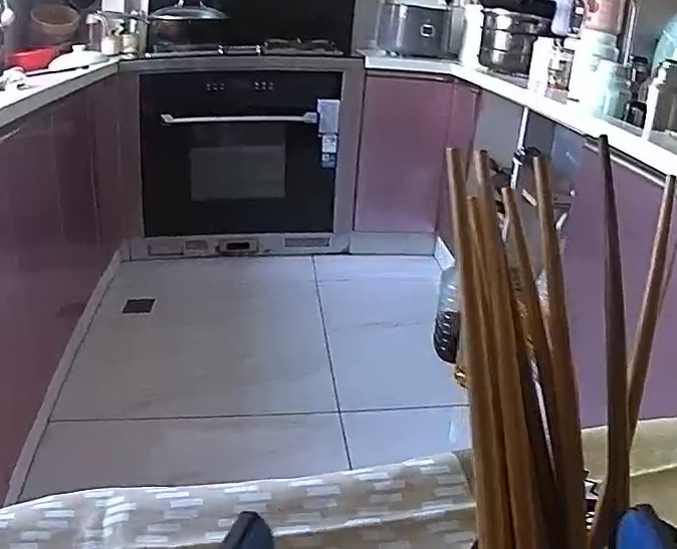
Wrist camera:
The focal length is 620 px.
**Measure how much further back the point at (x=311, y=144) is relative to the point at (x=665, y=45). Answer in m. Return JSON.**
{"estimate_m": 0.84}

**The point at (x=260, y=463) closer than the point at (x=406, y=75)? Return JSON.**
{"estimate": true}

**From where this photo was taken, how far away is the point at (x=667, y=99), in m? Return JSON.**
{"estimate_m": 1.17}

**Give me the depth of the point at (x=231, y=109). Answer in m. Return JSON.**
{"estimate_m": 2.21}

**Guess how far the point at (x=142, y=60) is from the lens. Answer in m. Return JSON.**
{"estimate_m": 2.09}

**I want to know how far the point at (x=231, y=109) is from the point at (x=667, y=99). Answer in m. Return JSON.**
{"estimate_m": 1.52}

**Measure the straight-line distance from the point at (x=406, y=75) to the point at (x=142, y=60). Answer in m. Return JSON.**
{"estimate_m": 0.97}

